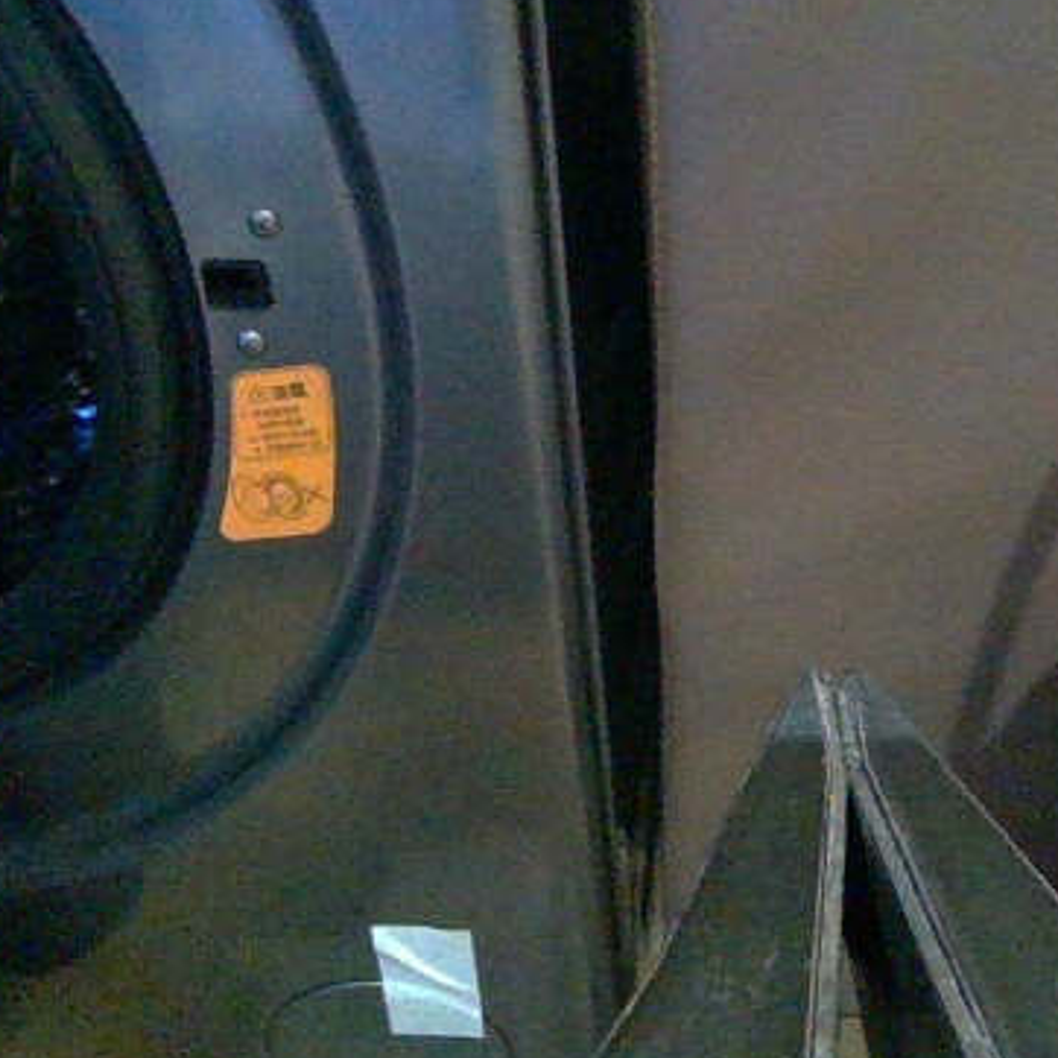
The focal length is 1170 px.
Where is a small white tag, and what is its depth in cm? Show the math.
Position in the image: (428, 963)
Edge pixels: (384, 982), (477, 982)
Span in the image = 477 - 384 = 93 px
Real span ≈ 4.1 cm
Distance from the camera = focal length · real span / span in the image = 1170 · 4.1 / 93 = 51.6 cm
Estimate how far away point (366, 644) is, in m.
0.401
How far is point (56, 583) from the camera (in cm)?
39.8
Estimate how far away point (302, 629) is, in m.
0.400
